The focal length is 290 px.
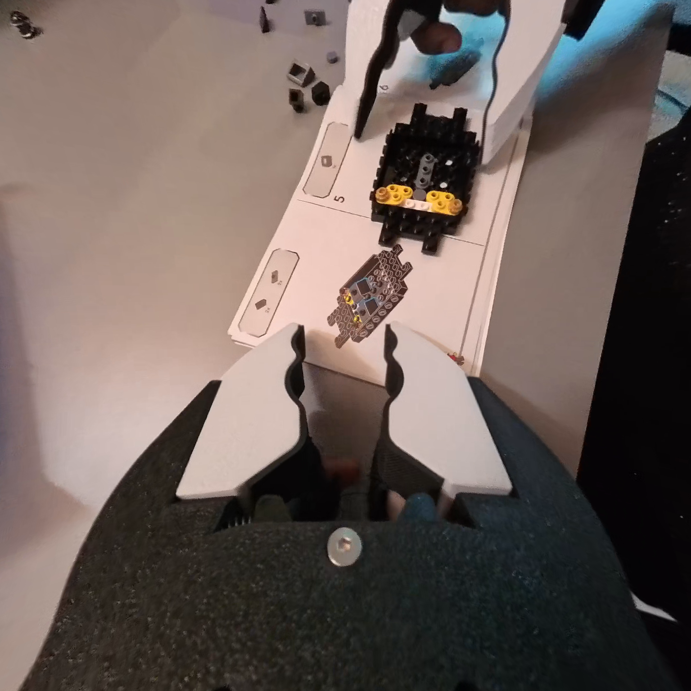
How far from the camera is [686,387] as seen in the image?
133 millimetres

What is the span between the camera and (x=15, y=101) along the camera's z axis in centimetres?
22.2

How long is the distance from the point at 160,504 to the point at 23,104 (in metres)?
0.338

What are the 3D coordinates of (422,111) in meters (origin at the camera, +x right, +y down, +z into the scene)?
(0.048, -0.147, 0.181)

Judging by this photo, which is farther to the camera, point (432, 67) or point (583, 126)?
point (432, 67)

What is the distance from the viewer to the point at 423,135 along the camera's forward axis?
0.174 meters

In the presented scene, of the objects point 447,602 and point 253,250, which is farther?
point 253,250

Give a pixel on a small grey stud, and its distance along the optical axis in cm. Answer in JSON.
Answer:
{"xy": [332, 57], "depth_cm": 21.2}

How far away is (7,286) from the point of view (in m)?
0.174

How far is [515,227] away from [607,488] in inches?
5.39

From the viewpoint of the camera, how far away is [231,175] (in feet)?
0.621

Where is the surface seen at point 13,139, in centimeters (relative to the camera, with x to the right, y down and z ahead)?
(-24.1, -15.0, 21.0)

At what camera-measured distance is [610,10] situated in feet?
0.696

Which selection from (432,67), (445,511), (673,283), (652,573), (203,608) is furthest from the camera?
(432,67)

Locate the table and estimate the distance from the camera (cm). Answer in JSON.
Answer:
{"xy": [131, 224], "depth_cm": 18.3}

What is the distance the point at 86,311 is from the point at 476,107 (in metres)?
0.274

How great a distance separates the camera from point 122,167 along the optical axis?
197 millimetres

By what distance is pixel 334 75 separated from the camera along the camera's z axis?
21.1 centimetres

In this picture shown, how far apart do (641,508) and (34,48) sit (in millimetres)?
509
